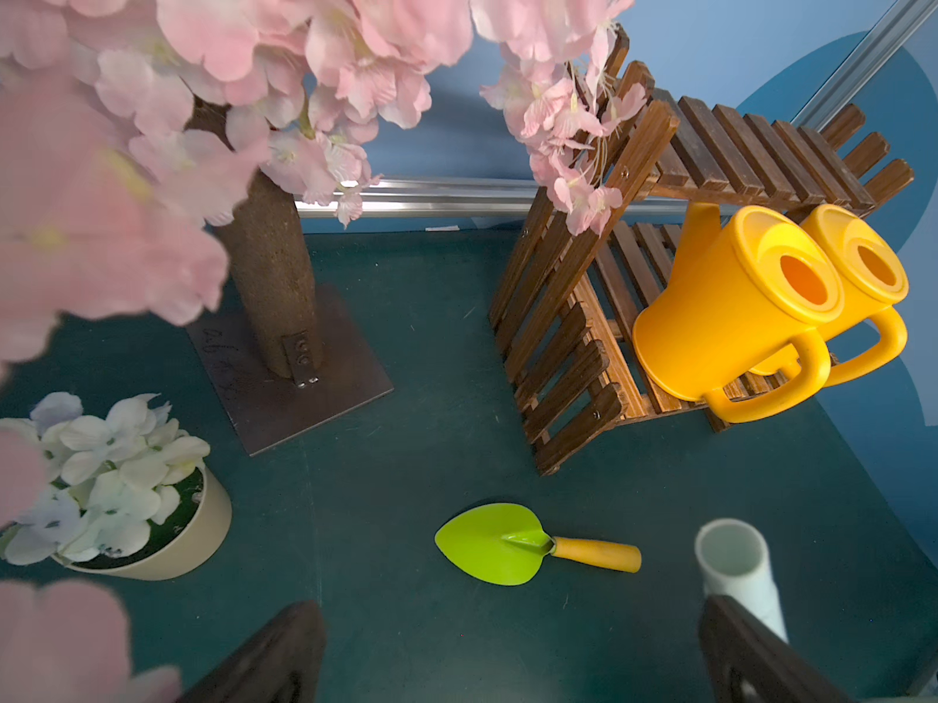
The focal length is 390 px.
Is less or more of the square base plate at column 322, row 389 found on the photo's right half than on its left half? Answer: less
Would the square base plate at column 322, row 389 have to move leftward in the picture to reach its centre? Answer: no
